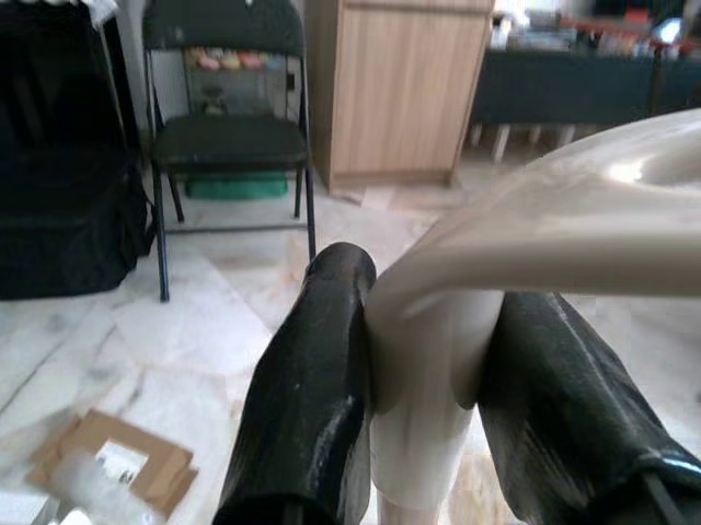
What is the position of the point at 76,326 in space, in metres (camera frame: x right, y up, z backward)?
(-0.659, -0.176, -1.054)

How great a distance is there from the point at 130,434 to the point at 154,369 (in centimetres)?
16.7

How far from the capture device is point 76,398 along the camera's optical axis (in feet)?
2.951

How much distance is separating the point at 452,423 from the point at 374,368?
0.071 ft

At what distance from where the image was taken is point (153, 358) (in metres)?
0.998

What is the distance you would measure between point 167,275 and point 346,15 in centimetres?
97.3

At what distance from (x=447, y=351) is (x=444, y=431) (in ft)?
0.084

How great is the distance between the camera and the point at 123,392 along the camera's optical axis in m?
0.923

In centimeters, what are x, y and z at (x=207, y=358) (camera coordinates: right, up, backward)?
(-32.9, -24.1, -101.2)

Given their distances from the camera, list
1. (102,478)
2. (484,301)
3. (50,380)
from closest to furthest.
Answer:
(484,301)
(102,478)
(50,380)

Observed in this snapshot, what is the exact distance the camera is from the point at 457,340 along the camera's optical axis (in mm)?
65

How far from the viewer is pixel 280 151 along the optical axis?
1.032 meters

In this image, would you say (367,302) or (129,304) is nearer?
(367,302)

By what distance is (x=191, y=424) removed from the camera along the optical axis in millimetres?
876

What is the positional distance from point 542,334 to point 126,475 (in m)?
0.903

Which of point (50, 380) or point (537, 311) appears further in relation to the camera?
point (50, 380)

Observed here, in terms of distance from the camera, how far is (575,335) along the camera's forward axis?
0.064m

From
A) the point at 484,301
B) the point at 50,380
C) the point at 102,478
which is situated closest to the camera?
the point at 484,301

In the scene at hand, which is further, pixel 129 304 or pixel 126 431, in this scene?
pixel 129 304

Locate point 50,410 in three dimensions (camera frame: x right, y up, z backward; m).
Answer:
(-0.596, -0.314, -0.873)

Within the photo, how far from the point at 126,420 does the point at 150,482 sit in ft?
0.507

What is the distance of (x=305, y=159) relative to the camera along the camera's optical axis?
1.031 meters

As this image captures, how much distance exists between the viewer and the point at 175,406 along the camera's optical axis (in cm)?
90.6
